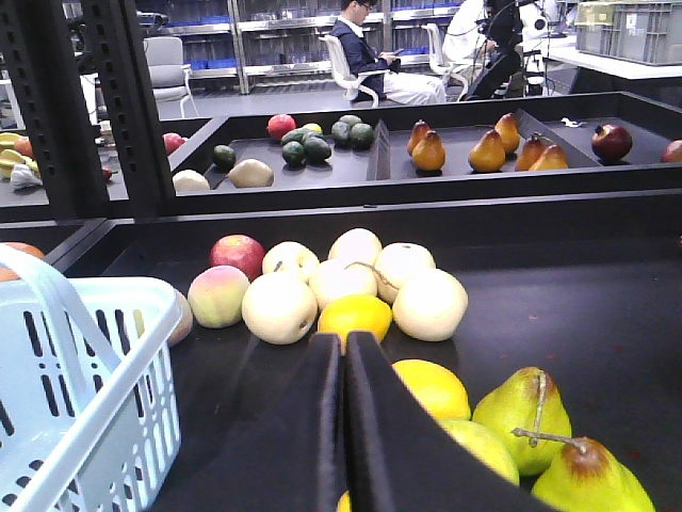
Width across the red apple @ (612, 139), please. 3.3 inches
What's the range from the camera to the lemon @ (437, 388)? 17.6 inches
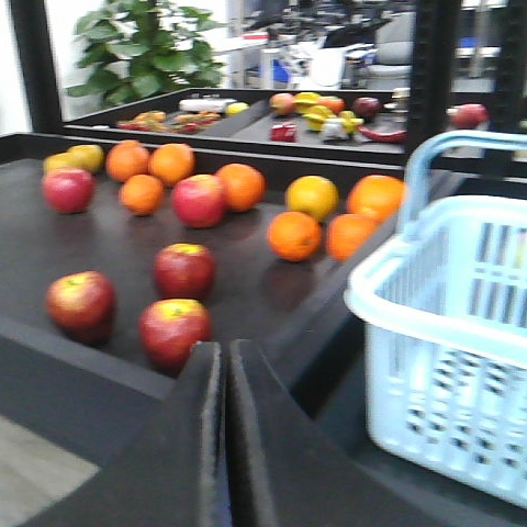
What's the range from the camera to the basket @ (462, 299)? 23.8 inches
